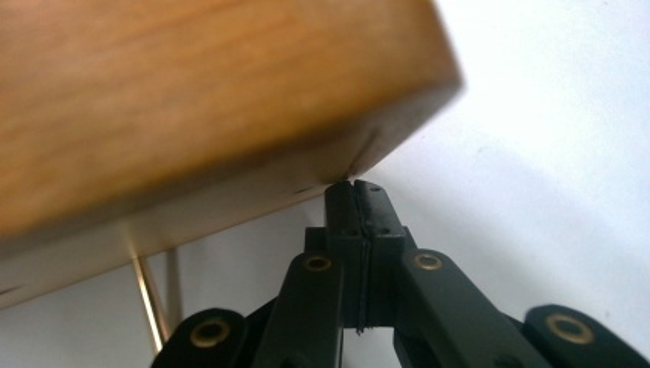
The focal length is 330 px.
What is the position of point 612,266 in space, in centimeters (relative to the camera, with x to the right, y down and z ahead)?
(10.5, 3.0, 12.1)

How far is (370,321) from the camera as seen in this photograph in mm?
76

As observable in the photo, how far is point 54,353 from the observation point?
0.129m

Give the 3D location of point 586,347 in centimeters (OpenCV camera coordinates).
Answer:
(4.0, 2.5, 5.0)

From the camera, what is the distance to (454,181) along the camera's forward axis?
143 mm

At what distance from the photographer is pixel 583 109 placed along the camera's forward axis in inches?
5.99

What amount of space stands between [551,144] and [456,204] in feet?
0.172

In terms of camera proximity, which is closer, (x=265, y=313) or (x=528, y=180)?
(x=265, y=313)

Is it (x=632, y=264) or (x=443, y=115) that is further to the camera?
(x=443, y=115)

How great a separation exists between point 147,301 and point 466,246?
12.9cm

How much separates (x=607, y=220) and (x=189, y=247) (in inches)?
6.66

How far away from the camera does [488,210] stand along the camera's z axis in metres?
0.136

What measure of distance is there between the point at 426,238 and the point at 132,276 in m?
0.123

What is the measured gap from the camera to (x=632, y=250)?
0.123 metres

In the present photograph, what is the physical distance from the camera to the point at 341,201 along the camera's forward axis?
9.0cm

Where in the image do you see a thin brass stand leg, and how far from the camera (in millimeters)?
(149, 305), 133 millimeters

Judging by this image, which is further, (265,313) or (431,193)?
(431,193)

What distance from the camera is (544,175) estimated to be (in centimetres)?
13.9
